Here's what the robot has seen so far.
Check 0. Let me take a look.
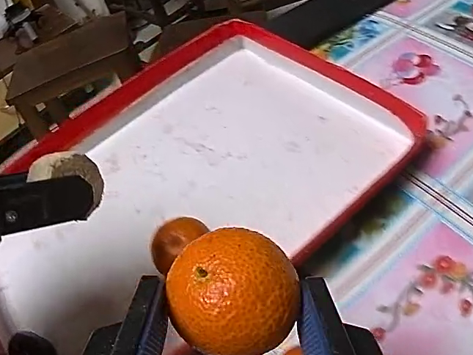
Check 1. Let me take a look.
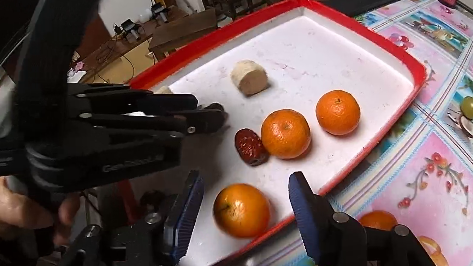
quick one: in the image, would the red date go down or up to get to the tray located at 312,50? Up
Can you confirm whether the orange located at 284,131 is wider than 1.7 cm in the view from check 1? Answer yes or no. Yes
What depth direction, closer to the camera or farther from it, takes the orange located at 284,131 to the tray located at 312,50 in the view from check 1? Farther
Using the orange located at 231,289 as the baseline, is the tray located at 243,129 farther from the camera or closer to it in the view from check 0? Farther
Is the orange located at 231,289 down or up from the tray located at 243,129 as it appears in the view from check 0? Down
